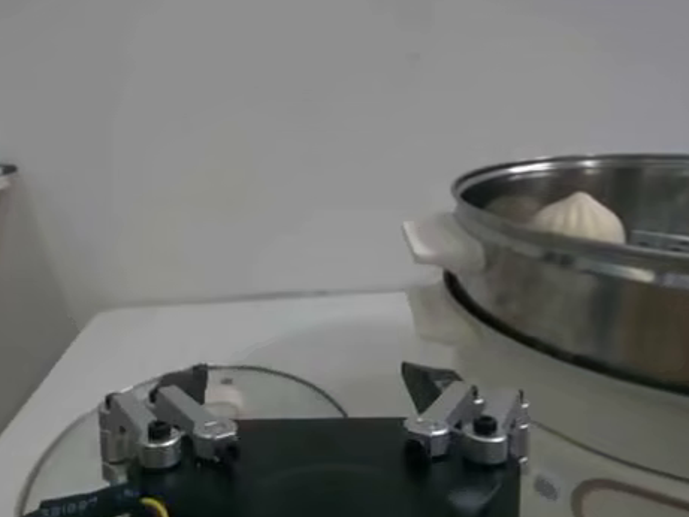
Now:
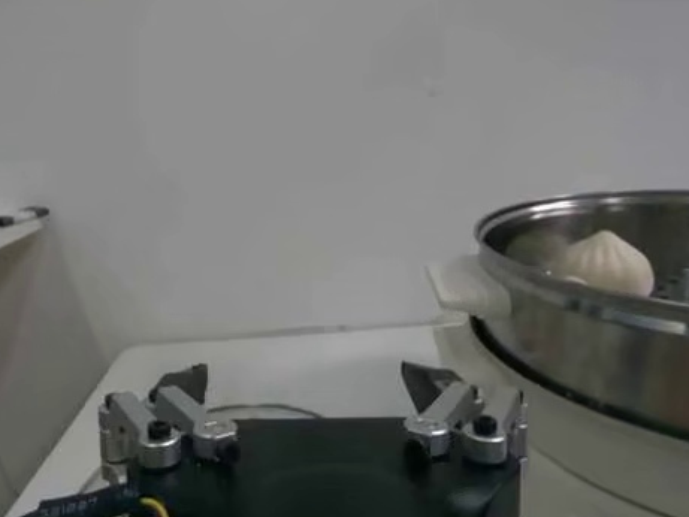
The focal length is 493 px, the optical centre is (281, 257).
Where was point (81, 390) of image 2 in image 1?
[52, 353]
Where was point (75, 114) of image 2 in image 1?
[43, 64]
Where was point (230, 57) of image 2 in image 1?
[207, 8]
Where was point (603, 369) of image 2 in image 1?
[573, 320]
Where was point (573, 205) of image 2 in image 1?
[550, 167]
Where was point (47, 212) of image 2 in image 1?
[14, 170]
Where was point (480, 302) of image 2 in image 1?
[454, 255]
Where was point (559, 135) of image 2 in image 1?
[539, 100]
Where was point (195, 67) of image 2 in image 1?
[169, 18]
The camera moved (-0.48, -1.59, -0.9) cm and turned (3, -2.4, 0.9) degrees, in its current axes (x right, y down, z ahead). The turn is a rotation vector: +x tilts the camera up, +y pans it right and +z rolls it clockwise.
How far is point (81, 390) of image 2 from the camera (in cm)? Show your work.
Same point in image 1: (52, 353)
Lens distortion: small
With the camera's turn undone = (52, 353) rotated by (-3, 2.4, -0.9) degrees = (76, 381)
Parallax in y = 381 - 390 = -9 px, too small to triangulate
Depth ~ 79.2 cm
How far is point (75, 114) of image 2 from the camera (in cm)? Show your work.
Same point in image 1: (43, 64)
Lens distortion: small
With the camera's turn undone = (43, 64) rotated by (-3, 2.4, -0.9) degrees = (69, 100)
Parallax in y = 100 - 114 = -14 px
Pixels from centre = 100 - 257 = -157 px
Depth = (focal length * move down - pixels from centre * move ahead) / parallax = (493 * (-1.59) - (-157) * (-0.9)) / (-14) = (-783.87 - 141.3) / (-14) = -925.17 / (-14) = 66.1 cm
